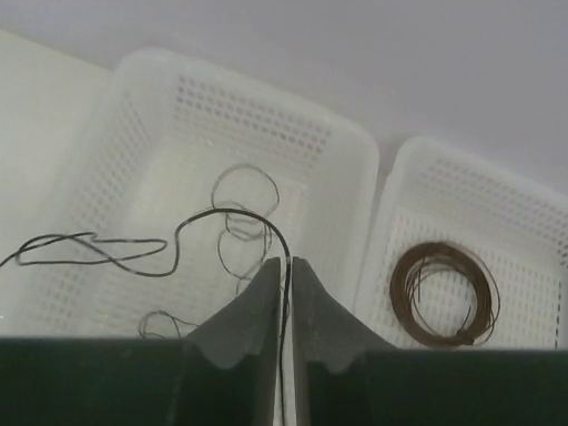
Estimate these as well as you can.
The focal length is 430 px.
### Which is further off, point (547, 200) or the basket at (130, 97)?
The more distant is point (547, 200).

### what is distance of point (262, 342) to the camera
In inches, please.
It's roughly 3.1 in from the lens.

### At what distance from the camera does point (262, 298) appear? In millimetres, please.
It's about 104 mm away.

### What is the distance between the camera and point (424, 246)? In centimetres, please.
It's about 51.7 cm away.

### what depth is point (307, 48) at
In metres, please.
Roughly 0.395 m.

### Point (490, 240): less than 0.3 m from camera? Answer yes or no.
No.

